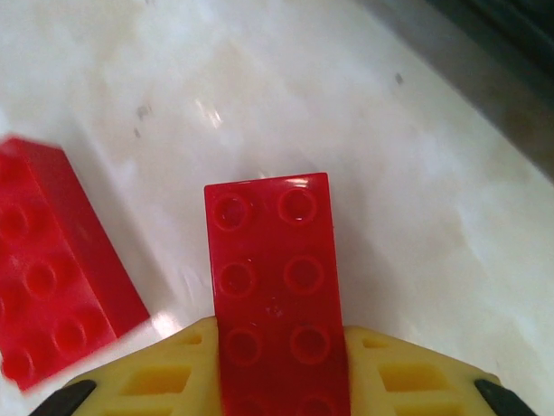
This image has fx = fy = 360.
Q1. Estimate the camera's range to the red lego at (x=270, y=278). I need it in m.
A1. around 0.086m

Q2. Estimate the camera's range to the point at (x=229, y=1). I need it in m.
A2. around 0.111m

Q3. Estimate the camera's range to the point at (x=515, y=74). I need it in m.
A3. around 0.081m

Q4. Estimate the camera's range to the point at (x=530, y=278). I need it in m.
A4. around 0.101m

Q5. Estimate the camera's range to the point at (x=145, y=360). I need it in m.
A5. around 0.071m

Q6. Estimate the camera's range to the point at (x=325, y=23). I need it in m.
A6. around 0.108m

